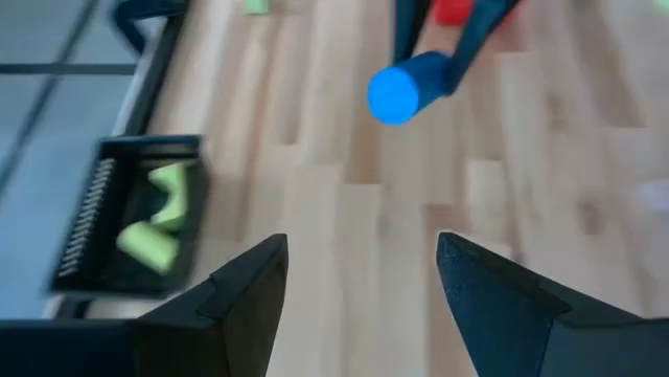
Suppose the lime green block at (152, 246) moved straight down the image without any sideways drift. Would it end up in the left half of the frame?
yes
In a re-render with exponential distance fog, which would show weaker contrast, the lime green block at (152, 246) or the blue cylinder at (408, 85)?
the lime green block
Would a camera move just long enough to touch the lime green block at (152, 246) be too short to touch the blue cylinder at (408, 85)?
no
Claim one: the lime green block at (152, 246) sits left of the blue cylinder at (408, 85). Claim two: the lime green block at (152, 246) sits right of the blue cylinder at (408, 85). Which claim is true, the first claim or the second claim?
the first claim
